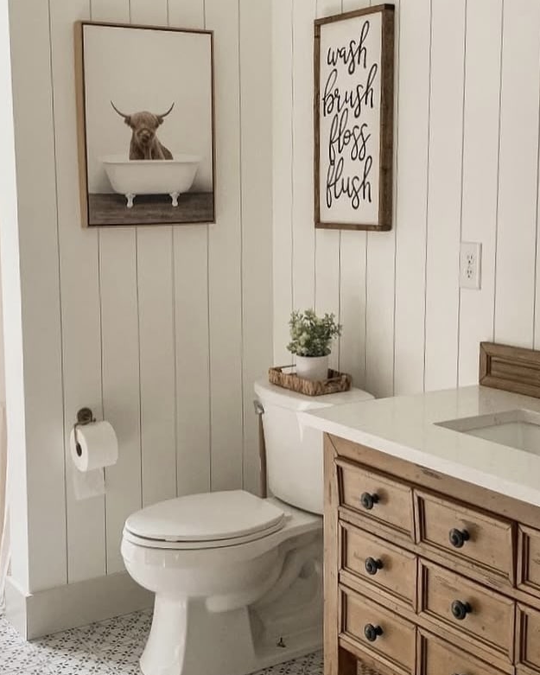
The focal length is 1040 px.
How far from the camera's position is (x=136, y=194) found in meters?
3.08

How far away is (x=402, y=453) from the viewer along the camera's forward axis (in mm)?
2045

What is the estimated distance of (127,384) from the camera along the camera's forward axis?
316 cm

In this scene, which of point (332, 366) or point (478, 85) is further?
point (332, 366)

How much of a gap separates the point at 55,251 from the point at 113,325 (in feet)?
0.96

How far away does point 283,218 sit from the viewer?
335 centimetres

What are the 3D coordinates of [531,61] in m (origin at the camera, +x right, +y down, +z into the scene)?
(0.61, -0.64, 2.43)

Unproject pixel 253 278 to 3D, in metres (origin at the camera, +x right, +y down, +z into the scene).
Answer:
(-0.05, -0.19, 3.40)

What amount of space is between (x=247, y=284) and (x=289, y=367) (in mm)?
363

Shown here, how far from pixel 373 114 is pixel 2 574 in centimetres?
181

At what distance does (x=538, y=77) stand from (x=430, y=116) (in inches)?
14.6

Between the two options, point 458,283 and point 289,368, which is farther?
point 289,368

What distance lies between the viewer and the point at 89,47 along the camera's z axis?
294cm

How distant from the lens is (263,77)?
3.32 metres

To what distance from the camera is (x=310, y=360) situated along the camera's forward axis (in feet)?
9.73

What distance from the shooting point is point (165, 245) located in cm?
319

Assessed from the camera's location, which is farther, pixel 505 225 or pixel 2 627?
pixel 2 627

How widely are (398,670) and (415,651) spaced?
78 millimetres

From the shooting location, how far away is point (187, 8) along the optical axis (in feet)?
10.3

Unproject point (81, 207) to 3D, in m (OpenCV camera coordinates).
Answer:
(-0.55, -0.38, 2.99)

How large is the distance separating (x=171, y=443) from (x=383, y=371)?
74 cm

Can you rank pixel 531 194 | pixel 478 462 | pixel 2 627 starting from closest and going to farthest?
1. pixel 478 462
2. pixel 531 194
3. pixel 2 627

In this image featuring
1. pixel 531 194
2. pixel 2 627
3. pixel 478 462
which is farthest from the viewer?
pixel 2 627
